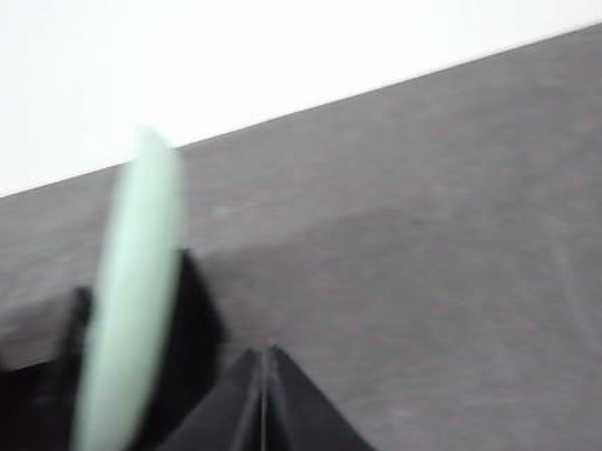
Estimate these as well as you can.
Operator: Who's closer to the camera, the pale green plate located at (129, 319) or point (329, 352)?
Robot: The pale green plate located at (129, 319)
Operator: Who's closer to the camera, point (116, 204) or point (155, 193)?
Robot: Point (155, 193)
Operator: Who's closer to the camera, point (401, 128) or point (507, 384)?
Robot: Point (507, 384)
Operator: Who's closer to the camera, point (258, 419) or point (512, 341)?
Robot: Point (258, 419)
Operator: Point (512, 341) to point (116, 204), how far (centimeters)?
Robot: 44.9 cm
